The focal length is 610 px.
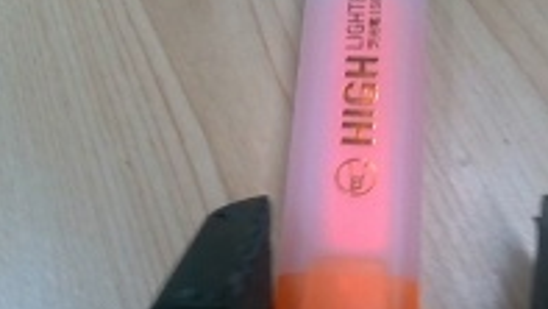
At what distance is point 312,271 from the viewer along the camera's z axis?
3.33 inches

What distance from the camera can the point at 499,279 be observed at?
0.106m

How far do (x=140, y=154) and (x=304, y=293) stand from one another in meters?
0.060

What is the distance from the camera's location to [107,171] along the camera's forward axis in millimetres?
131

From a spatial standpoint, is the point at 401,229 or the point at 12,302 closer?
the point at 401,229

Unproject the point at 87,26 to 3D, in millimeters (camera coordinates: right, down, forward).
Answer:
(-42, -29, 150)

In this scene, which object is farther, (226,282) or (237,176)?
(237,176)

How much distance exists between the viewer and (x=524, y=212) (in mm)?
111

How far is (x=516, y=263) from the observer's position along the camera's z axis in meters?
0.107

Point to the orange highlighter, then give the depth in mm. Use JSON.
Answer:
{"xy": [357, 221], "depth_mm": 86}

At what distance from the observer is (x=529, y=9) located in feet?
0.434

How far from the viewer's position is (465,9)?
135 millimetres

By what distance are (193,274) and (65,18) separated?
0.099 m

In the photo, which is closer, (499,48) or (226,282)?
(226,282)

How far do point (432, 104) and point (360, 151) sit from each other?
0.041 metres

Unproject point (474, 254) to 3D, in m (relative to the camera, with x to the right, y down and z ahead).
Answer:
(0.038, 0.019, 0.109)

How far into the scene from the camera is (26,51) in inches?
5.87

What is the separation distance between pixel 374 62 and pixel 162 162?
0.158ft
